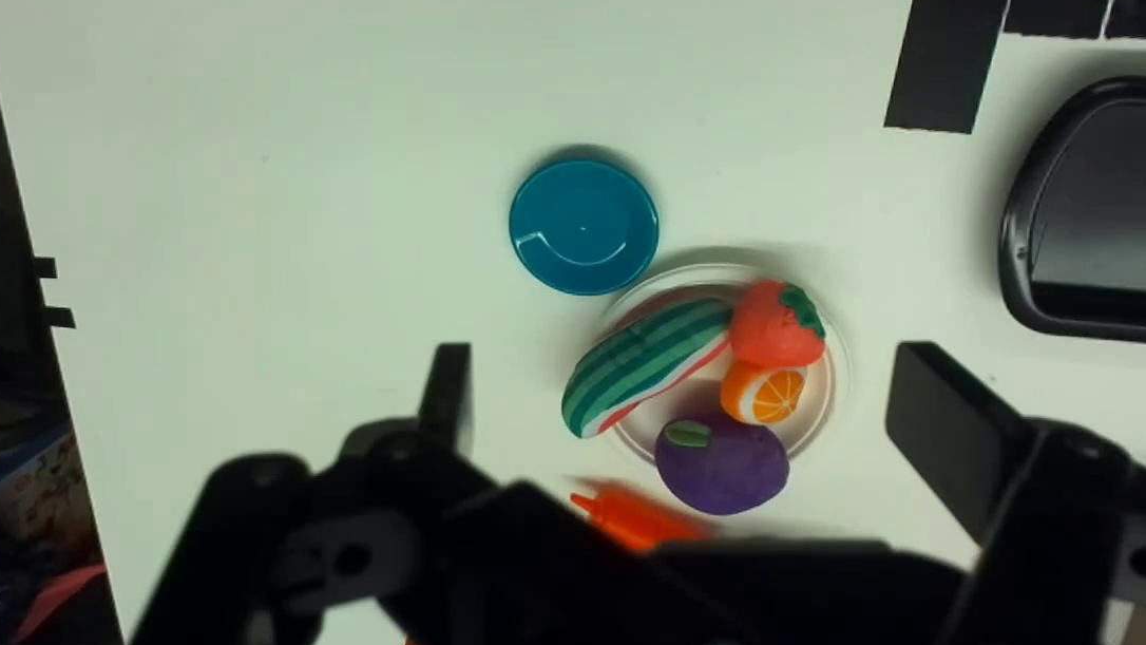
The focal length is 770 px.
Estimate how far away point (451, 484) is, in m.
0.11
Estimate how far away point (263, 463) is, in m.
0.11
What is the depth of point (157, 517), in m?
0.70
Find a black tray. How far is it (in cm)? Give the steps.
Position in the image: (1114, 206)
Edges: (1098, 82), (1098, 338)
Span in the image = 338 - 82 = 256 px
Real span ≈ 15.3 cm
Distance = focal length * real span / span in the image = 770 * 15.3 / 256 = 46.0 cm
